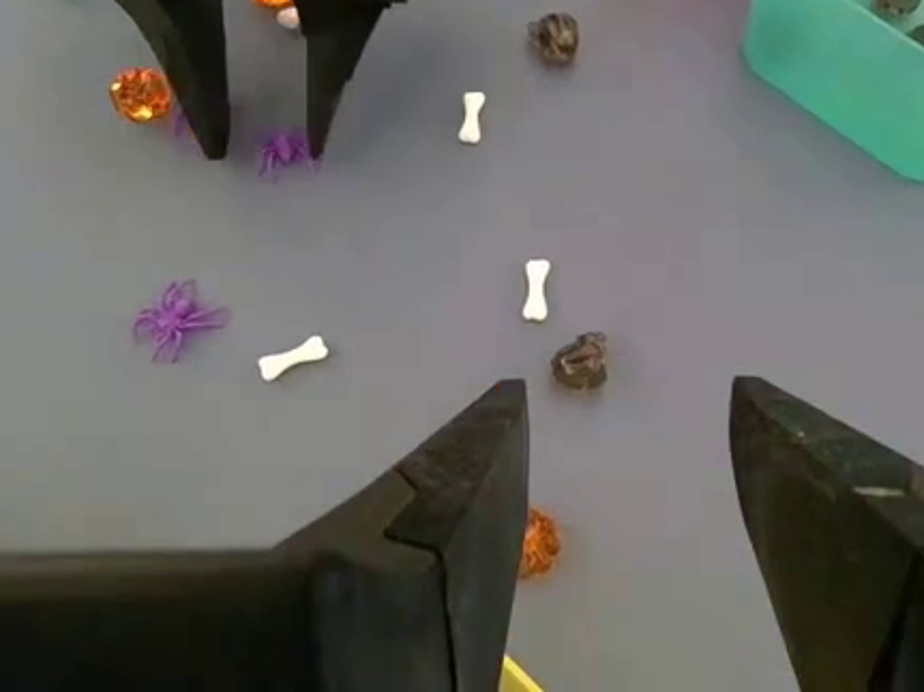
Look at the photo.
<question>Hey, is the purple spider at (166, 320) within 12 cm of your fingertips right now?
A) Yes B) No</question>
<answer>B)</answer>
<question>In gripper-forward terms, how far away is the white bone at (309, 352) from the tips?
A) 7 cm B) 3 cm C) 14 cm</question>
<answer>C)</answer>
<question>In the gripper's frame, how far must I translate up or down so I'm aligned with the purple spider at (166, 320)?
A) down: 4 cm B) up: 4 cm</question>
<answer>A)</answer>
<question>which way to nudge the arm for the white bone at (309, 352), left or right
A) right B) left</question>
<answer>B)</answer>
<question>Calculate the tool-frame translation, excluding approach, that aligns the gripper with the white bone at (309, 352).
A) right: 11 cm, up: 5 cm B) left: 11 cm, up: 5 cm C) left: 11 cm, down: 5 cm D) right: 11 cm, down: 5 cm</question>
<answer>C)</answer>
